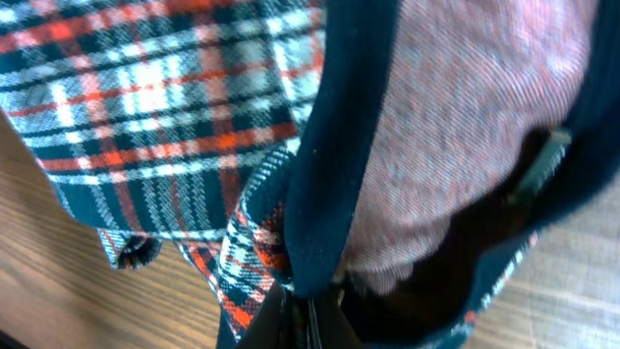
i need the depth for pixel 441,85
A rough figure will do.
Answer: roughly 0.13 meters
Could you estimate how far pixel 483,245 is from the camera? A rough figure will do.
Answer: roughly 0.14 meters
Can you tell how far pixel 415,263 is from the camera? A rough figure will do.
Answer: roughly 0.15 meters
In this image, is pixel 250,60 over 0.3 meters away from the camera?
Answer: no
What is the Euclidean distance between pixel 441,85 and pixel 415,263? A rough figure will do.
Answer: roughly 0.08 meters
Estimate the camera's range to pixel 106,285. A rough figure will do.
Answer: roughly 0.28 meters
Work out how far pixel 614,111 is from the camera's viewpoint. A rough figure will do.
Answer: roughly 0.12 meters
